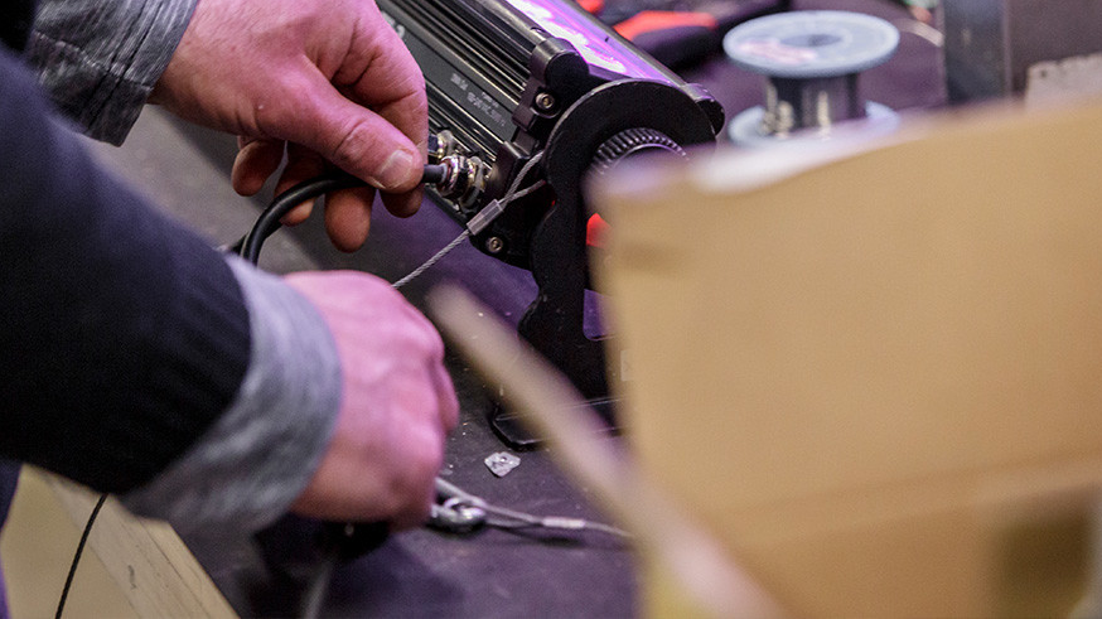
**Question:** I'd like the distance from the camera to the rolled-up sleeve cuff near (257,422).
**Answer:** 103.9 cm

**Question:** The rolled-up sleeve cuff near (257,422) length?
**Answer:** 10.6 cm

